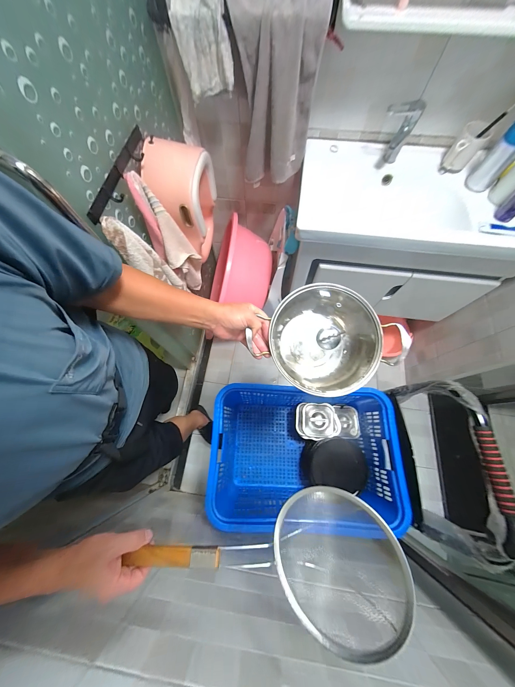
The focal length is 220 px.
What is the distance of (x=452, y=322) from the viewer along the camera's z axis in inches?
41.80

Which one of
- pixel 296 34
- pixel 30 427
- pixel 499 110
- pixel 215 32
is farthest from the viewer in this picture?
pixel 499 110

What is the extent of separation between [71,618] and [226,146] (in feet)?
4.722

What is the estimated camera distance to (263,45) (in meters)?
0.571

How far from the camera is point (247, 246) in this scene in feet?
3.435

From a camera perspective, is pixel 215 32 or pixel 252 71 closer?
pixel 215 32

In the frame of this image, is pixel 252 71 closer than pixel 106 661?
No

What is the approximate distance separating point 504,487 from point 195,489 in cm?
117.9

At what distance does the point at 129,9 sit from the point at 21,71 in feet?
1.566

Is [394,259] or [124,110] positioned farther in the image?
[394,259]

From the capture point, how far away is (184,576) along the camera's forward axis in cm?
54.1

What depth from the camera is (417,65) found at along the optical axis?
653mm

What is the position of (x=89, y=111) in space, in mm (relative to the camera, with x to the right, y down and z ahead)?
(-378, -521, 495)

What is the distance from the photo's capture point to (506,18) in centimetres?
52.9

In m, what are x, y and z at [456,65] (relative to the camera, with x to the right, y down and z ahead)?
(0.581, -0.814, 0.643)

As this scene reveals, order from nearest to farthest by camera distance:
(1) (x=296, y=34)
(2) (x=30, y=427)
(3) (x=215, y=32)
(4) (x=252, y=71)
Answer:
(2) (x=30, y=427) → (1) (x=296, y=34) → (3) (x=215, y=32) → (4) (x=252, y=71)

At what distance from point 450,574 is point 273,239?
135.3 cm

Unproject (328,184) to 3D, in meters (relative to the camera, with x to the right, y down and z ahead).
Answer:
(0.304, -0.677, 0.938)

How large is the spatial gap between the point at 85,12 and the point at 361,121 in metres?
0.802

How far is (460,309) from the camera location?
3.195ft

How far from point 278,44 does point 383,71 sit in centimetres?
35.8

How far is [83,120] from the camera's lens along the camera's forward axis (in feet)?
1.566

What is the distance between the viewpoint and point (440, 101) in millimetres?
726
